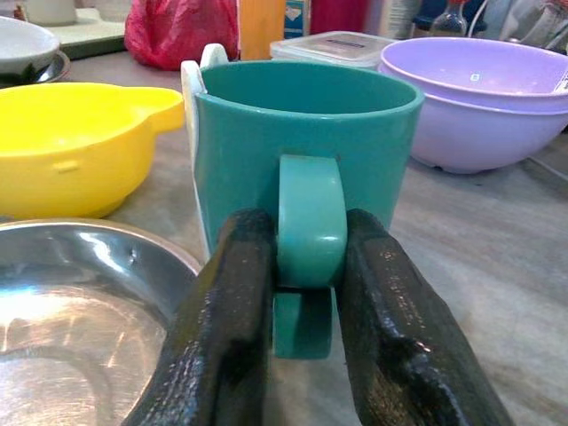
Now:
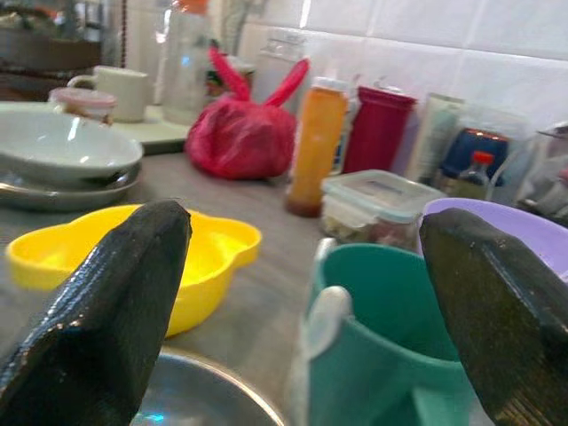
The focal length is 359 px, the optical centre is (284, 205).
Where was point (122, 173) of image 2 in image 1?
[38, 68]
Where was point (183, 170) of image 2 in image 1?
[123, 67]
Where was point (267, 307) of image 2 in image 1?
hidden
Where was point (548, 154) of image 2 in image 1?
out of view
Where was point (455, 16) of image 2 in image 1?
out of view
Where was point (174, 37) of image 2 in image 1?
out of view
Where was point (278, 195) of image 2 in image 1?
hidden
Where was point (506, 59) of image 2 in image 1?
out of view
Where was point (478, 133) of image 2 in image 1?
out of view
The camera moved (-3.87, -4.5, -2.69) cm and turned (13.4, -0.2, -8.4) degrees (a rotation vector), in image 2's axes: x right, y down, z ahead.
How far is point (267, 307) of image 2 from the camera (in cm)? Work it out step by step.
In image 1: hidden, so can't triangulate
Depth by eye ≈ 27.8 cm
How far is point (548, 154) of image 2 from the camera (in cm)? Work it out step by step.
In image 1: out of view, so can't triangulate
Depth by eye ≈ 46.7 cm
